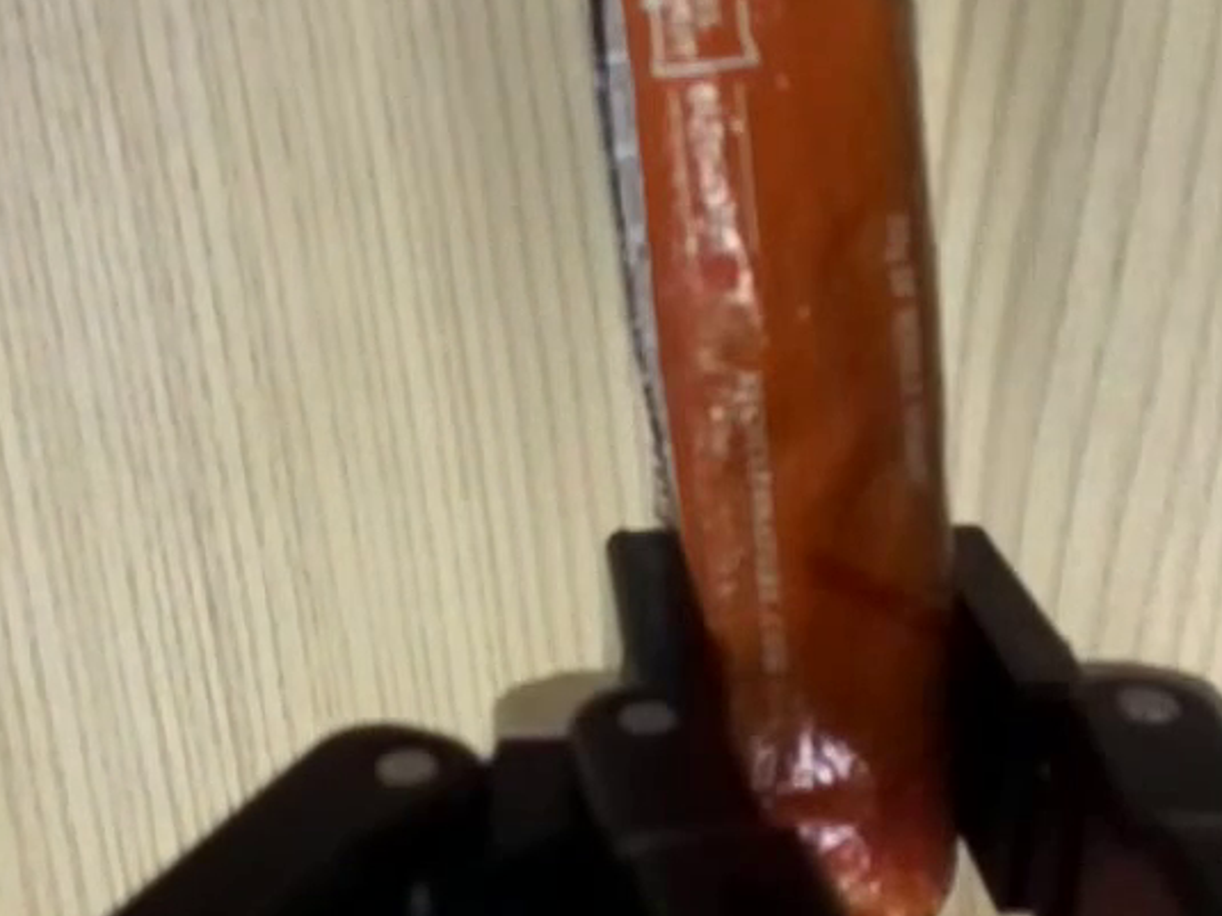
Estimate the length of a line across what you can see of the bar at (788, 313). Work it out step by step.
Physical span ≈ 2.6 cm
Edges: (634, 326), (935, 301)
Apparent span = √((935 − 634)² + (326 − 301)²) = 302 px
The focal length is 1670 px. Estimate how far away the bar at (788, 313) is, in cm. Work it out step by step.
Distance from the camera = focal length × physical span ÷ apparent span = 1670 × 2.6 ÷ 302 = 14.4 cm
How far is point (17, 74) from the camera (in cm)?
27.4
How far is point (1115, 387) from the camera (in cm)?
26.2
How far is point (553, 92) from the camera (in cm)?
26.1
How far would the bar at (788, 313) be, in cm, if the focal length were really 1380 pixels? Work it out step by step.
Distance from the camera = focal length × physical span ÷ apparent span = 1380 × 2.6 ÷ 302 = 11.9 cm
